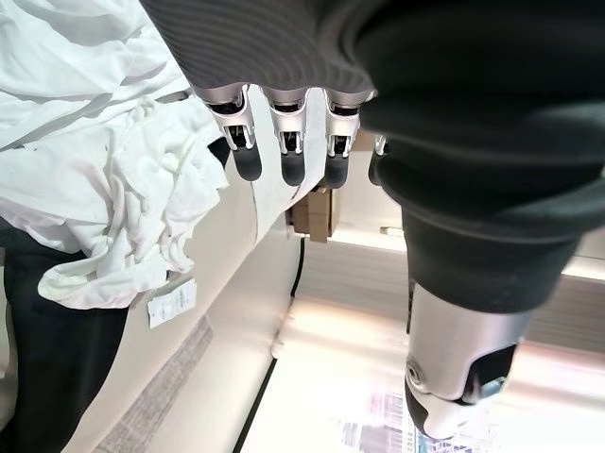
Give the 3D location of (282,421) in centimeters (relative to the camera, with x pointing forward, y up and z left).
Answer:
(213.7, -130.4, 20.8)

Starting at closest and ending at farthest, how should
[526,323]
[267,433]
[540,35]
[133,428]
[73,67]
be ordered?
[540,35], [526,323], [73,67], [133,428], [267,433]

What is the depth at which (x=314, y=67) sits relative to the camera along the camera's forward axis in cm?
7.1

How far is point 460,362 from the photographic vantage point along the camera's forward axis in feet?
0.245

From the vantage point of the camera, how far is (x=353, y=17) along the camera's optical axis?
0.053 metres

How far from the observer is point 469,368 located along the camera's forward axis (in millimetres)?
75

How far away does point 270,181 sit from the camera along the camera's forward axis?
786mm

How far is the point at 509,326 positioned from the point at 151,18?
10.6cm

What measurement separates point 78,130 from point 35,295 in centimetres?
17.1

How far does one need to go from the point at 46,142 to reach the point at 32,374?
0.254 meters

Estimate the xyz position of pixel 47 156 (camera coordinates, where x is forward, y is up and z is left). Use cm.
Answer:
(25.3, 7.5, 22.8)

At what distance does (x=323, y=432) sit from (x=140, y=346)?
2.051 metres

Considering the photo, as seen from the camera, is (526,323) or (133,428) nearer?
(526,323)

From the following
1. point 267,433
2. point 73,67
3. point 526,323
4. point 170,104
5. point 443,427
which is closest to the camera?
point 526,323

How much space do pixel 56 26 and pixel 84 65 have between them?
0.103 ft

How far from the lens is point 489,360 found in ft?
0.236

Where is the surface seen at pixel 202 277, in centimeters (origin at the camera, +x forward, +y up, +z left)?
(57.8, -7.0, 21.3)

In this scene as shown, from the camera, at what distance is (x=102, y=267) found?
0.310 metres

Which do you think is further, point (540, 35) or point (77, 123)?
point (77, 123)

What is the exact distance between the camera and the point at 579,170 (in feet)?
0.157

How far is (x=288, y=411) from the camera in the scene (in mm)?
2185

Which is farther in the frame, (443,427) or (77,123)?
(77,123)

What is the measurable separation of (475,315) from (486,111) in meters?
0.042
